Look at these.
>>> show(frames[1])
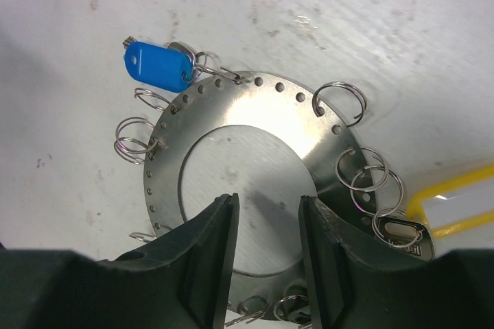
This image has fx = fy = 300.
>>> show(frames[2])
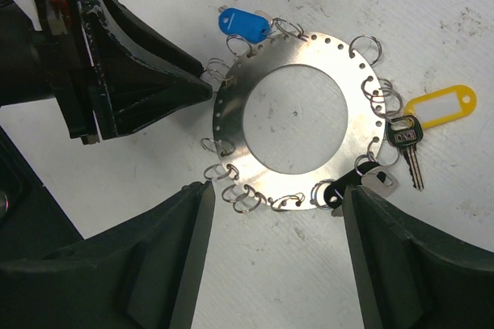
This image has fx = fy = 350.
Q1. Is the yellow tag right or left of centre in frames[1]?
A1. right

